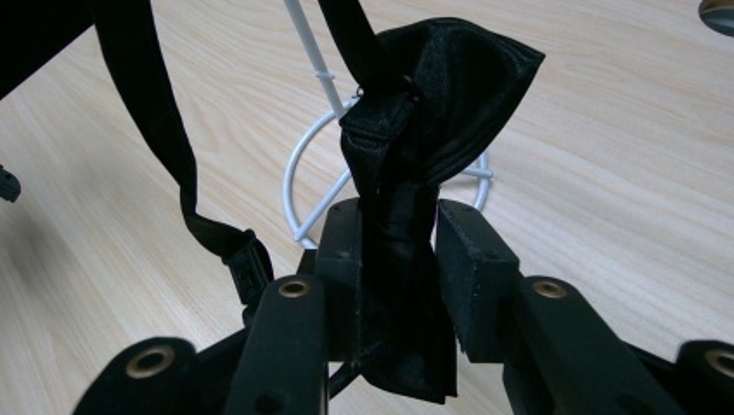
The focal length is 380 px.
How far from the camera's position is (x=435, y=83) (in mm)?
87

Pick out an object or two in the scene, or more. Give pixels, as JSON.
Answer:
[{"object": "black bow tie", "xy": [416, 173]}]

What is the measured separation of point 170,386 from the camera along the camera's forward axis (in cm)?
5.2

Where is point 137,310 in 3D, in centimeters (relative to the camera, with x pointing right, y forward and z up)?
(-15.4, 25.2, -7.0)

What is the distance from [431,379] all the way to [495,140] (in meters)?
0.190

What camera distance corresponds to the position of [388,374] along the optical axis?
0.088 m

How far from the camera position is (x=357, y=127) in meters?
0.087

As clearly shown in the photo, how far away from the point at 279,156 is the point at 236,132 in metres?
0.051

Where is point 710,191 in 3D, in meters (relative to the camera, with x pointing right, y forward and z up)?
(0.183, 0.198, 0.009)

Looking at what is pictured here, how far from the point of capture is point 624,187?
0.210 meters

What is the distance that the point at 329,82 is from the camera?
0.183m

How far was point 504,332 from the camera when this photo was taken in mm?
70

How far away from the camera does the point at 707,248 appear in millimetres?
187

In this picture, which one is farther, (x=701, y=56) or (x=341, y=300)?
(x=701, y=56)

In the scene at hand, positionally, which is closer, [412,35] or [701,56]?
[412,35]

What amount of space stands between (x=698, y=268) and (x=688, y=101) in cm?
10.6

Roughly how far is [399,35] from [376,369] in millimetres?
79

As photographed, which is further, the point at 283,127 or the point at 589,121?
the point at 283,127
